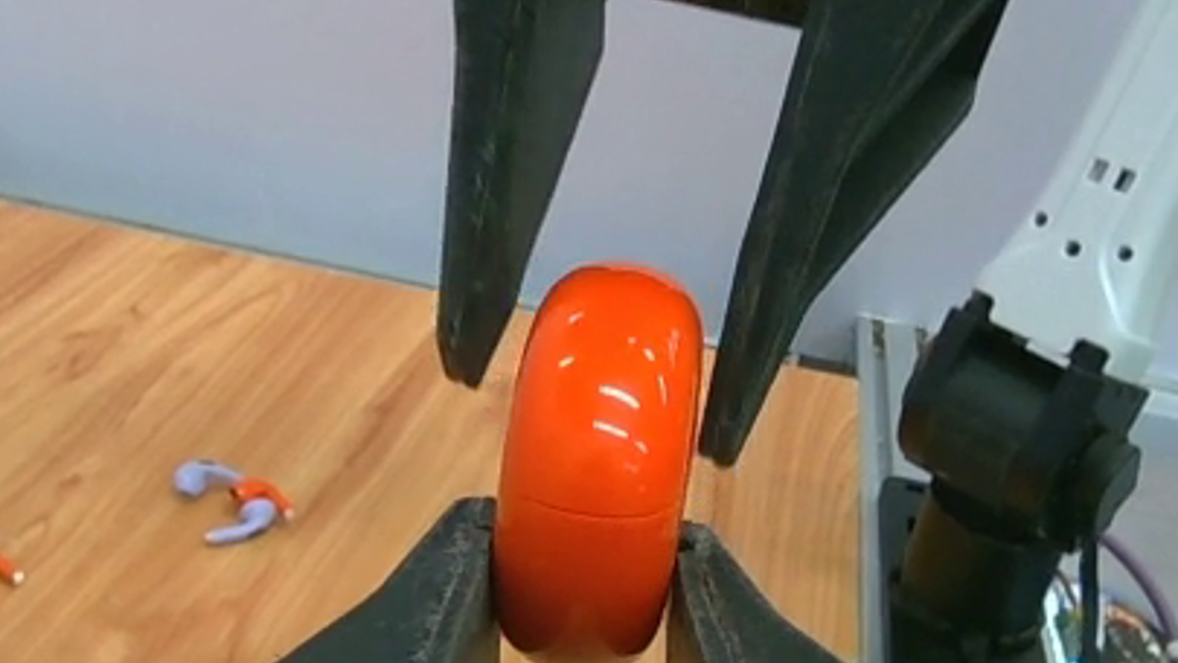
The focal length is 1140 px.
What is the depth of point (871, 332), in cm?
77.6
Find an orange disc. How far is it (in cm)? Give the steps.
Location: (606, 399)
Endpoints: (503, 453), (684, 483)
Span in the image = √((684 − 503)² + (483 − 453)²) = 183 px
Actual span ≈ 1.9 cm
Distance from the camera = focal length × actual span / span in the image = 1140 × 1.9 / 183 = 11.8 cm
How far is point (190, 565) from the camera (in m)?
0.49
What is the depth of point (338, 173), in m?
0.82
